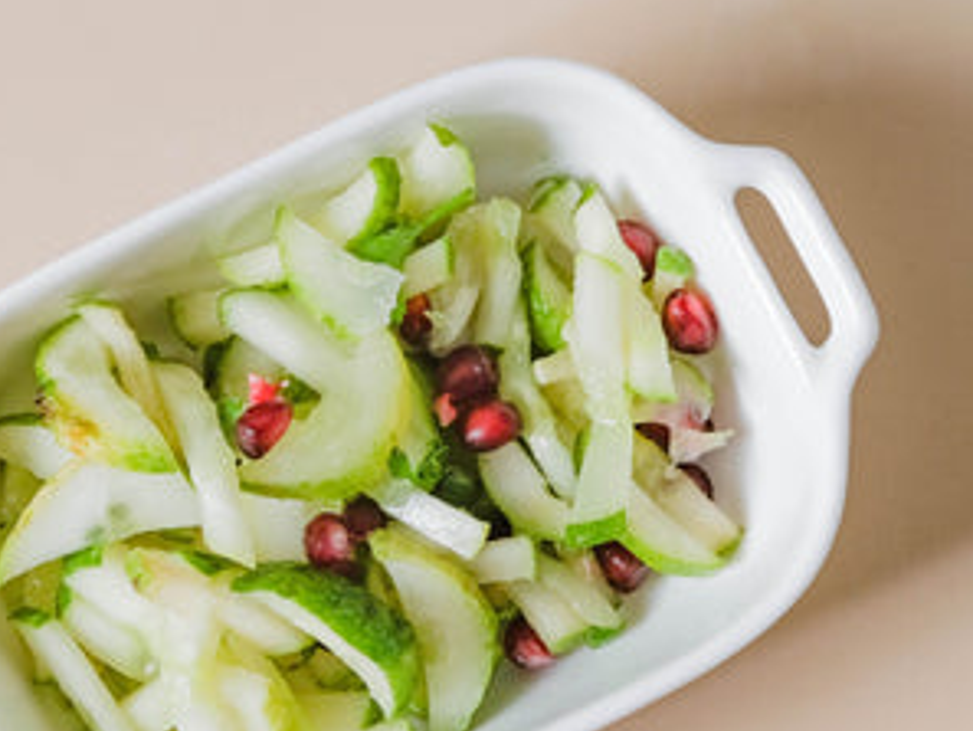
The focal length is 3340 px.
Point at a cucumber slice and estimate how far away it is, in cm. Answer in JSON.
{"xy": [443, 627], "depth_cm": 54.4}
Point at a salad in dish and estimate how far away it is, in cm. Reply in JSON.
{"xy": [352, 473], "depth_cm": 53.7}
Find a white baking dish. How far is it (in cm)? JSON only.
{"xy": [525, 709], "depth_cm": 55.1}
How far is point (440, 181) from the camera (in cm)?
54.0
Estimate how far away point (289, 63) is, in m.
0.57
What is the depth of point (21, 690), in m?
0.55
